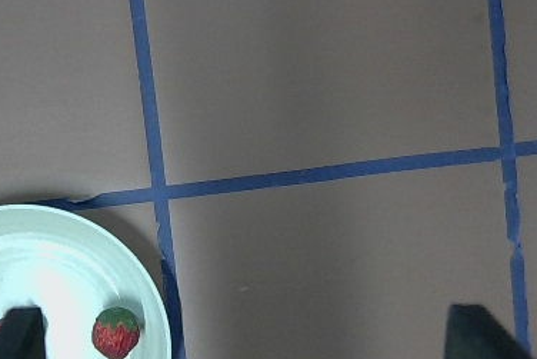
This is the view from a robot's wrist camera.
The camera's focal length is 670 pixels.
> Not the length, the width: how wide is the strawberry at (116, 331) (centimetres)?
approx. 3.2 cm
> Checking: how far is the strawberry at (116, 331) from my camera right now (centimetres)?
approx. 43.7 cm
